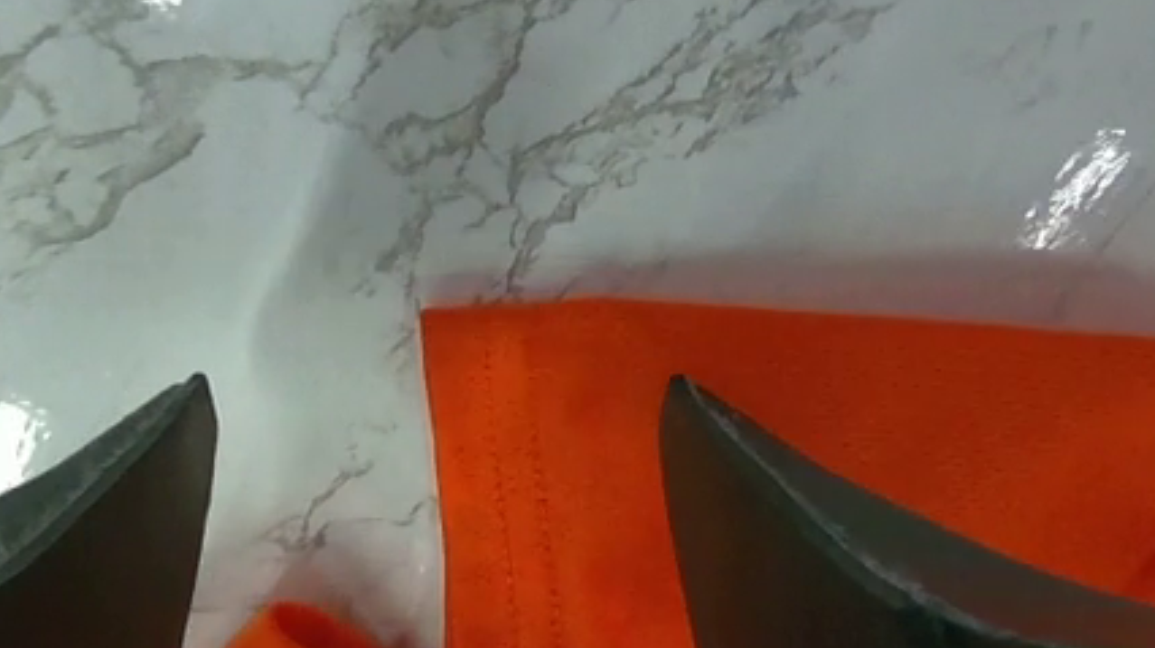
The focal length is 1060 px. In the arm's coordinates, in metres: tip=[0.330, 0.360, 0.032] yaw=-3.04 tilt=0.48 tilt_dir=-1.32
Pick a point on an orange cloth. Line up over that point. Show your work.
Orange cloth: at (1148, 470)
Going straight down, the gripper lands at: (443, 359)
Error right in the image ~ 0.103 m
Error up in the image ~ -0.012 m
Image right, in the arm's axes = (cos(yaw), sin(yaw)) = (cos(-3.04), sin(-3.04)) = (-0.995, -0.101)
Image up, in the arm's axes = (-sin(yaw), cos(yaw)) = (0.101, -0.995)
Move = error right * image right + error up * image up = 0.103 * (-0.995, -0.101) + (-0.012) * (0.101, -0.995) = (-0.104, 0.002) m
Goal = tip + move = (0.330, 0.360) + (-0.104, 0.002) = (0.226, 0.362) m
Distance to move = sqrt((-0.104)**2 + 0.002**2) = 0.104 m
Lined up to begin with (within 0.02 m)? 0.104 >= 0.02, so no
